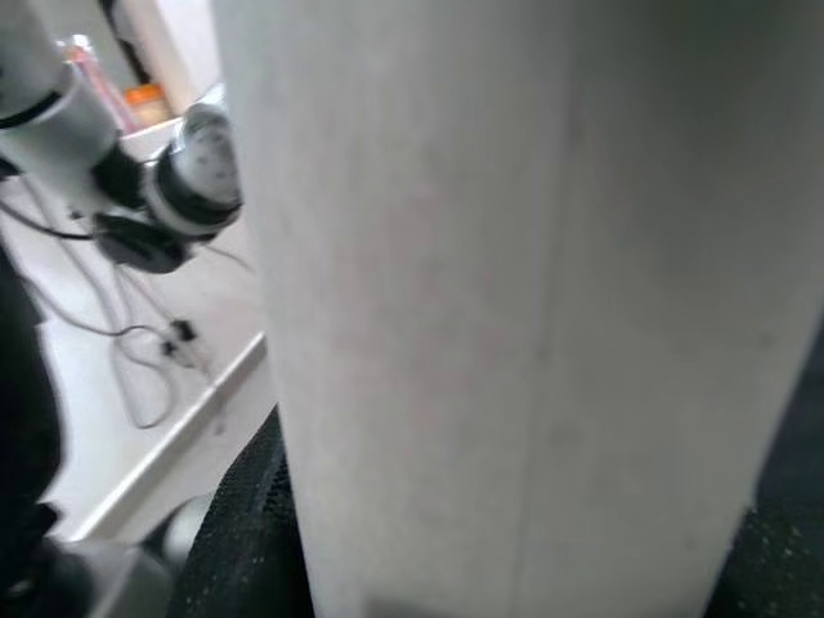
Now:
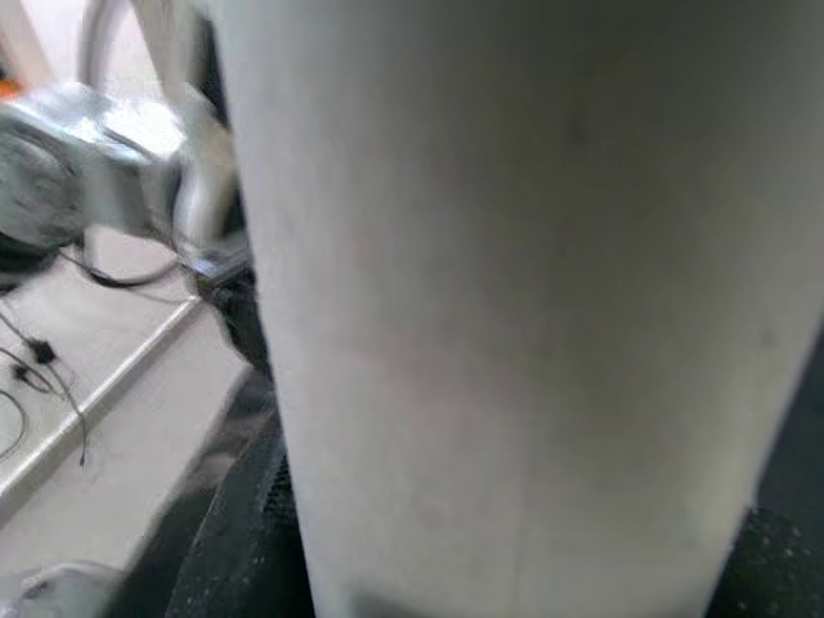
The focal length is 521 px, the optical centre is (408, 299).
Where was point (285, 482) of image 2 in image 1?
on the gripper
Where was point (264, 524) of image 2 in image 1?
on the gripper
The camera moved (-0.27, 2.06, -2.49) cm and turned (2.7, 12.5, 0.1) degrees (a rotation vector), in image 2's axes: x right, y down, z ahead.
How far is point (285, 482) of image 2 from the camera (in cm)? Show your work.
Match in image 1: it moves with the camera, so can't triangulate
Depth ≈ 6.5 cm
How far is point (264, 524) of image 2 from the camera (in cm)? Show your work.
Match in image 1: it moves with the camera, so can't triangulate
Depth ≈ 6.1 cm
